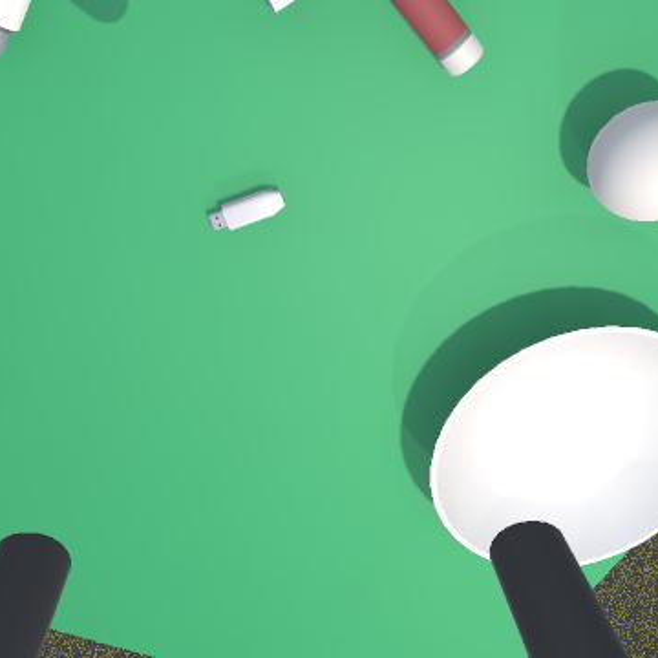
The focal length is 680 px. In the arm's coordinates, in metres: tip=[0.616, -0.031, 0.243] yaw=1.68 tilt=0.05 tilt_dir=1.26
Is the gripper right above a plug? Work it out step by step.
Plug: pixel (247, 209)
Where the gripper would land: (254, 207)
Gap right in the picture: about -0.004 m
Gap up in the picture: about -0.001 m
Picture right, in the arm's axes = (cos(yaw), sin(yaw)) = (cos(1.68), sin(1.68)) = (-0.109, 0.994)
Picture up, in the arm's axes = (-sin(yaw), cos(yaw)) = (-0.994, -0.109)
Move = gap right * picture right + gap up * picture up = -0.004 * (-0.109, 0.994) + (-0.001) * (-0.994, -0.109) = (0.001, -0.004) m
Goal = tip + move = (0.616, -0.031) + (0.001, -0.004) = (0.617, -0.035) m
Distance to move = sqrt(0.001^2 + (-0.004)^2) = 0.004 m
Lined up (within 0.02 m)? 0.004 < 0.02, so yes
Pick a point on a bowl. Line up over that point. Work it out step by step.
Bowl: pixel (582, 441)
Where the gripper would land: (254, 207)
Gap right in the picture: about 0.185 m
Gap up in the picture: about -0.145 m
Picture right, in the arm's axes = (cos(yaw), sin(yaw)) = (cos(1.68), sin(1.68)) = (-0.109, 0.994)
Picture up, in the arm's axes = (-sin(yaw), cos(yaw)) = (-0.994, -0.109)
Move = gap right * picture right + gap up * picture up = 0.185 * (-0.109, 0.994) + (-0.145) * (-0.994, -0.109) = (0.124, 0.200) m
Goal = tip + move = (0.616, -0.031) + (0.124, 0.200) = (0.740, 0.169) m
Distance to move = sqrt(0.124^2 + 0.200^2) = 0.235 m
Lined up before the move (within 0.02 m)? 0.235 >= 0.02, so no
